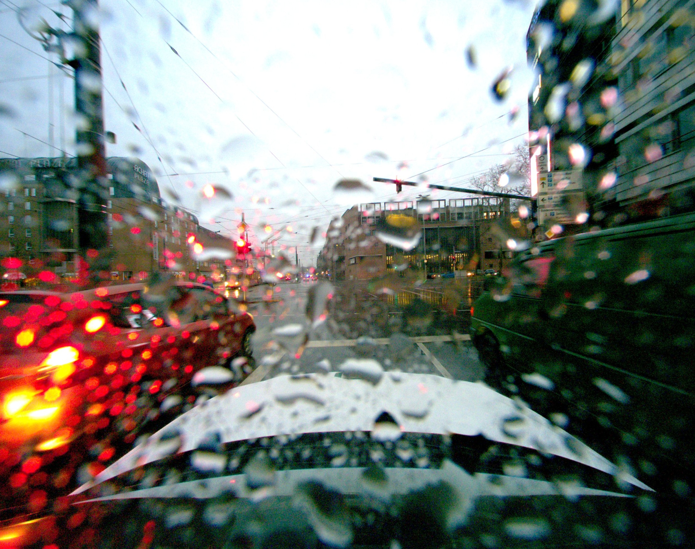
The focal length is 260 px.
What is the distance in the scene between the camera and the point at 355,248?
7057 cm

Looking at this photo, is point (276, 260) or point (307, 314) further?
point (276, 260)

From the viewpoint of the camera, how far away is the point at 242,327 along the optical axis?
4.50 m

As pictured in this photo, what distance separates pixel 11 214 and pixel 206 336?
86000 mm

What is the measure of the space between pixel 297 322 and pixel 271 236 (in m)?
6.20

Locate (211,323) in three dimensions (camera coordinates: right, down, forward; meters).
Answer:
(-1.97, 0.69, 3.65)

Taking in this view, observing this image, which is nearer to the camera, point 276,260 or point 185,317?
point 185,317

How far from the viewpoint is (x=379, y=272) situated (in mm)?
68539

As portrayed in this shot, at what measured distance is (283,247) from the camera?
13072mm

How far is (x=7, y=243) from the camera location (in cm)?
5374

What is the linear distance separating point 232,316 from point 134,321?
1.69 meters

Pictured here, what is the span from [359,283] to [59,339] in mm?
66860

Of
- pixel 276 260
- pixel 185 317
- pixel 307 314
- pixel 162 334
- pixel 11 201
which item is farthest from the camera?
pixel 11 201

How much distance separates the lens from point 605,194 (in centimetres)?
1297

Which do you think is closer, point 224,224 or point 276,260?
point 224,224

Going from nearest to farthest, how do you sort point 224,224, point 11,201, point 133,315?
point 133,315, point 224,224, point 11,201

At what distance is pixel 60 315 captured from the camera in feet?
8.33

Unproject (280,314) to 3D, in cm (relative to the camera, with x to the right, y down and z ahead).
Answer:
(-271, 155, 973)

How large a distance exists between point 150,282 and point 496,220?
1683 centimetres

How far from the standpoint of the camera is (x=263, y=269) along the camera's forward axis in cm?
1292

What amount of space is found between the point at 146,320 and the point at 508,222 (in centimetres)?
1706

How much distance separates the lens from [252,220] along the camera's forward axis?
41.4 ft

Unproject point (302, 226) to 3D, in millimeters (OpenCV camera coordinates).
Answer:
(-2516, -2328, 13216)
